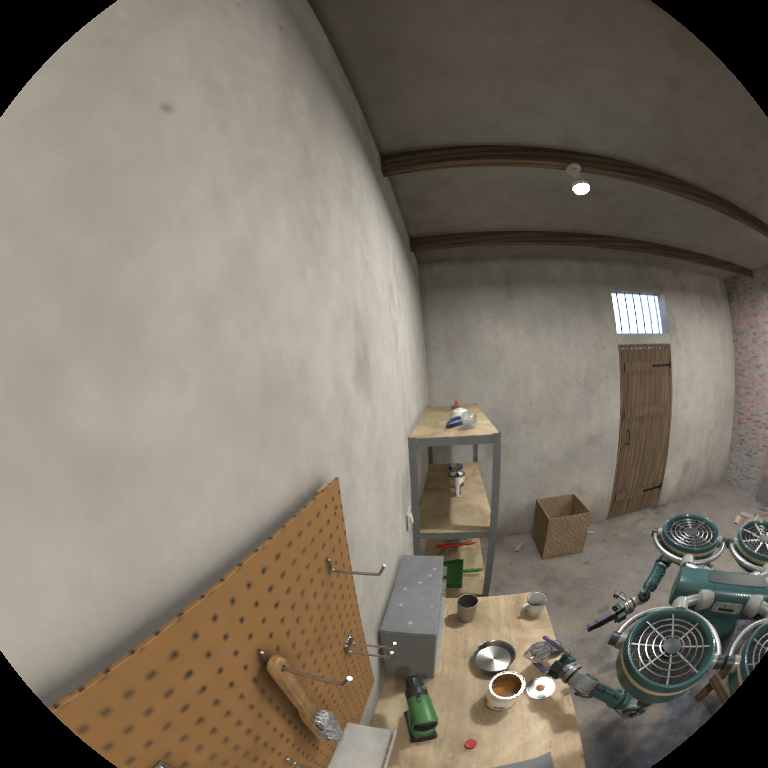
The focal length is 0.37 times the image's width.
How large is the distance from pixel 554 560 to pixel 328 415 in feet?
9.372

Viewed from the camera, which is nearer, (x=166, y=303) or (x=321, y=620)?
(x=166, y=303)

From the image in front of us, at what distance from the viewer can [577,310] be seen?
2.362 m

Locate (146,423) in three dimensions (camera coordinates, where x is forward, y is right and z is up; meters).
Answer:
(0.143, -0.162, -0.027)

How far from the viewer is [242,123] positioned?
8.03 inches

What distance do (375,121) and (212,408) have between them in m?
1.328

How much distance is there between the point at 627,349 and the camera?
2.238 metres

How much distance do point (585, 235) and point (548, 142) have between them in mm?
1278

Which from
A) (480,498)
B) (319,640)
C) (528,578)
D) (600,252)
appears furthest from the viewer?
(600,252)

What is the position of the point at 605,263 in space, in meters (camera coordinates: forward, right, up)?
(2.231, 2.446, 1.331)

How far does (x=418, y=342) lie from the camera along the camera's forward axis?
2.069 meters

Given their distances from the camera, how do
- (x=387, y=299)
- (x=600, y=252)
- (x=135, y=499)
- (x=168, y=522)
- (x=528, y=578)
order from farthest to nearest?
(x=600, y=252), (x=528, y=578), (x=387, y=299), (x=168, y=522), (x=135, y=499)

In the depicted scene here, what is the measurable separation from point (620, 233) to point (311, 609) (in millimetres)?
3004

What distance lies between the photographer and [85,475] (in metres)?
0.090

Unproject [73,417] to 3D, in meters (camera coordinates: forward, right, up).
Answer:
(0.088, -0.176, -0.019)

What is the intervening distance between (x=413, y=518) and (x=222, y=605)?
1244 mm

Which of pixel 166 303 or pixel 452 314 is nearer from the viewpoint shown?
pixel 166 303

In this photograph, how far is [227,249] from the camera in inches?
8.88

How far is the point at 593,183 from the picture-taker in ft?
3.552

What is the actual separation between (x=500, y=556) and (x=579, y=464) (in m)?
1.274

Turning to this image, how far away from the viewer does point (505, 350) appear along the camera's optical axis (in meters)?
2.567

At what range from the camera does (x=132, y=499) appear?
12.1 cm

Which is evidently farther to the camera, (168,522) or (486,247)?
(486,247)
